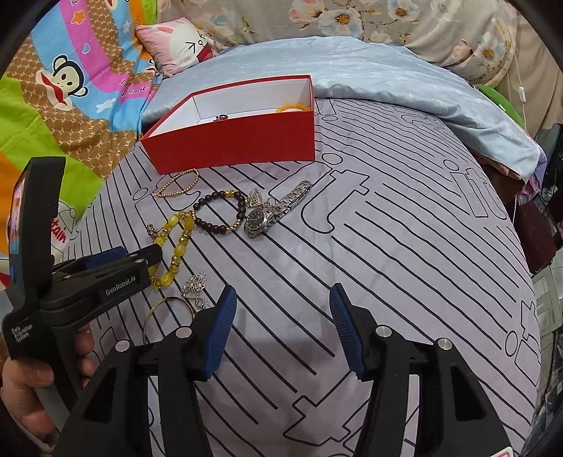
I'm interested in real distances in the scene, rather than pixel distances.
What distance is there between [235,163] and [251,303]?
0.178 m

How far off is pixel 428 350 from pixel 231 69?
74.6cm

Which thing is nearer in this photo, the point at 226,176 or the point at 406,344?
the point at 406,344

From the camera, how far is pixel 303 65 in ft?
1.492

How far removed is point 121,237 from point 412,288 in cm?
31.9

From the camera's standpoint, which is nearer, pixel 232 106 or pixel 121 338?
pixel 121 338

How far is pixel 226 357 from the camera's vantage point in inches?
5.57

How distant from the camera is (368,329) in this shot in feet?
0.258

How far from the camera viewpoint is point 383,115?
12.28 inches

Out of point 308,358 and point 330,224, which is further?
point 330,224

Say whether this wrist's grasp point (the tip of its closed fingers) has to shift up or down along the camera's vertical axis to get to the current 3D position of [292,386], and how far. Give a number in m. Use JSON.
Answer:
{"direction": "down", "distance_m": 0.067}

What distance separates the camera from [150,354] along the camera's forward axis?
0.215ft

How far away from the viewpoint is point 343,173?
232 millimetres

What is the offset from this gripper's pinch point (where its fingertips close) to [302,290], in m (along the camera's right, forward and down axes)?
(0.014, 0.037, 0.005)

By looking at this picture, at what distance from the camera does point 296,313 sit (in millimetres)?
156

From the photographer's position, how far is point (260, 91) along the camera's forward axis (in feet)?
1.082

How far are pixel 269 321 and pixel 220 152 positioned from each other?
0.202 m

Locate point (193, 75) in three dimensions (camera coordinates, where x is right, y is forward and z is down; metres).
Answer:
(-0.305, 0.551, -0.552)

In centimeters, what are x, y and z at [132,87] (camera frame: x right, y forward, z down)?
(-49.6, 46.0, -49.1)

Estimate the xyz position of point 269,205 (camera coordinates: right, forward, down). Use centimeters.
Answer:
(-1.4, 21.8, -3.2)

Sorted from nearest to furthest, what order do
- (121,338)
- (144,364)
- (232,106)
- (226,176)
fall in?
(144,364)
(121,338)
(226,176)
(232,106)

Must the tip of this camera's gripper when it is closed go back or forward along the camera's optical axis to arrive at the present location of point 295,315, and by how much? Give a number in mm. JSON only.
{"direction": "forward", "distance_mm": 27}

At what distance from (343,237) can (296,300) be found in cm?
7.0

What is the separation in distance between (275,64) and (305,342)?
0.678 m

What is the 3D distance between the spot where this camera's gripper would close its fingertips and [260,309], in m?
0.042

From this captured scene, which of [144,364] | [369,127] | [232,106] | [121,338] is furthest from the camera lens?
[232,106]

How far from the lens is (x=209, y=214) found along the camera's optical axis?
221mm
